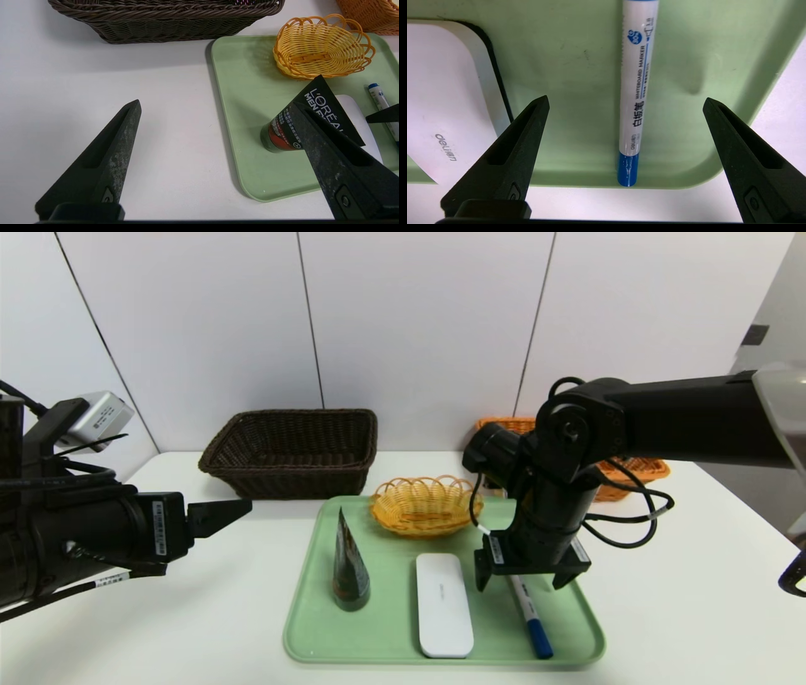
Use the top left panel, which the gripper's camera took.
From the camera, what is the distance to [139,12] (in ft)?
0.746

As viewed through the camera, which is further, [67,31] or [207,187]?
[67,31]

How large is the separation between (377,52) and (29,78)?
633 mm

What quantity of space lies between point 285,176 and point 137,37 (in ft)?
0.999

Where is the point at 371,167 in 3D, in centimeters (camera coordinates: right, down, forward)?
(6.2, 1.9, 7.1)

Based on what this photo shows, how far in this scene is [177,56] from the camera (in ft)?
1.094

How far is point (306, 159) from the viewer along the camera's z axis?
0.306m

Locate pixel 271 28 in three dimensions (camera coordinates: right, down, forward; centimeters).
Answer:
(14.2, -16.7, 39.1)

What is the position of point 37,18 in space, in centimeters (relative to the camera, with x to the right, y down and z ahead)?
(-25.6, -15.1, 31.5)

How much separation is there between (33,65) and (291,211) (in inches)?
16.66

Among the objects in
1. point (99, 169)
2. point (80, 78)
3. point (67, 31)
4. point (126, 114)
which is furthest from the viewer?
point (67, 31)

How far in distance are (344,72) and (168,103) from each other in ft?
0.933

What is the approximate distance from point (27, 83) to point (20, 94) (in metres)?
0.016

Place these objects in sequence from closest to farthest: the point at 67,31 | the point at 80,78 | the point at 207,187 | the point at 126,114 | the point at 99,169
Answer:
the point at 99,169, the point at 126,114, the point at 207,187, the point at 80,78, the point at 67,31

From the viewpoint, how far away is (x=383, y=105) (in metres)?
0.352

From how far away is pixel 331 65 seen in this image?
35.7 centimetres

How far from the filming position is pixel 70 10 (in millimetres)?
213

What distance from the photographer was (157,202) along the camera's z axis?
0.254 meters

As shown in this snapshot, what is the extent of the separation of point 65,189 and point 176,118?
231 millimetres

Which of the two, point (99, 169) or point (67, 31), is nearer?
point (99, 169)

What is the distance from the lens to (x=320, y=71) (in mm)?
343

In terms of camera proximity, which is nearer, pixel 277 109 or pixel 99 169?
pixel 99 169

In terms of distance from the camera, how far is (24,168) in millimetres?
243
